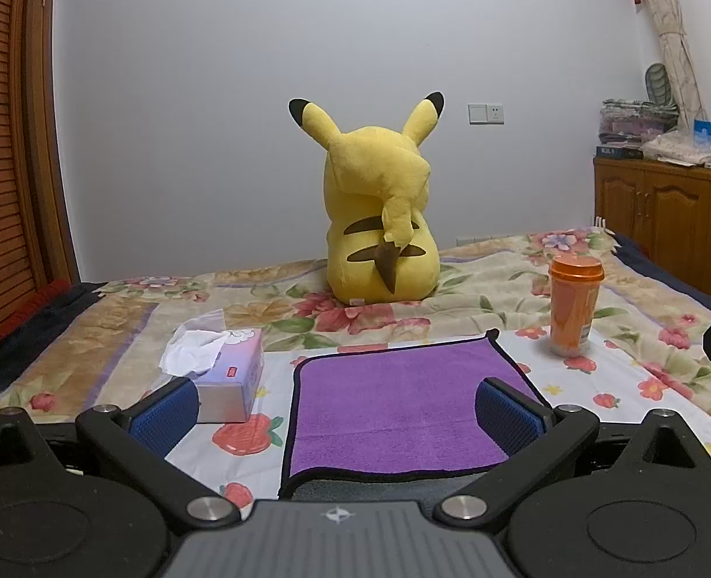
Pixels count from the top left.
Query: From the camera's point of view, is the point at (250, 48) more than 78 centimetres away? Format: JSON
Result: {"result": true}
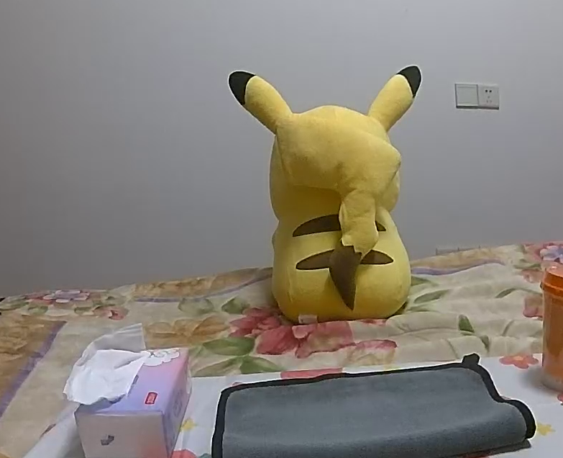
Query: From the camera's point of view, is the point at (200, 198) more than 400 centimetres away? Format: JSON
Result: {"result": false}
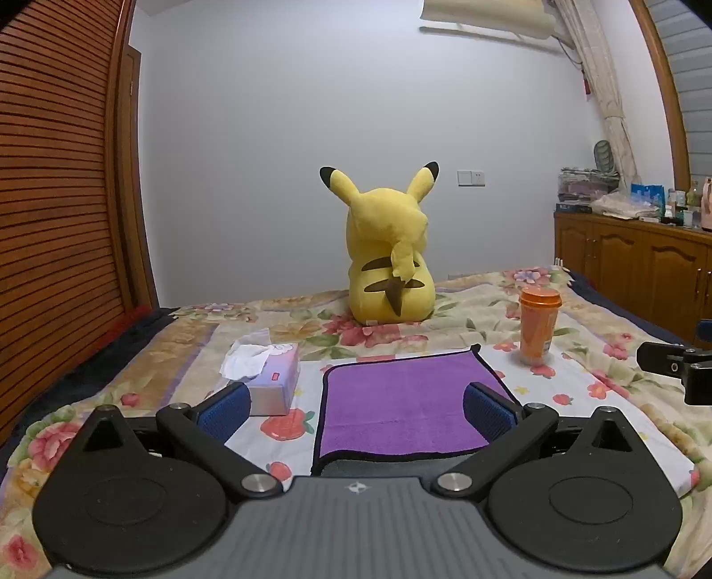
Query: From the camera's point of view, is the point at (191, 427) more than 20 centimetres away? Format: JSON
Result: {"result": false}
